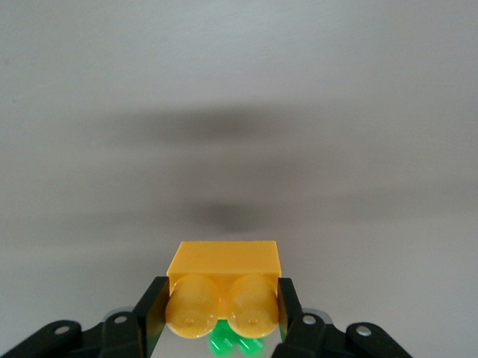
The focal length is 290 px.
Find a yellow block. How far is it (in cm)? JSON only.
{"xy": [221, 280], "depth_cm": 15.3}
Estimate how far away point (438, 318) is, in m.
0.370
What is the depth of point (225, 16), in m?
0.233
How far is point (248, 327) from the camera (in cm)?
13.9
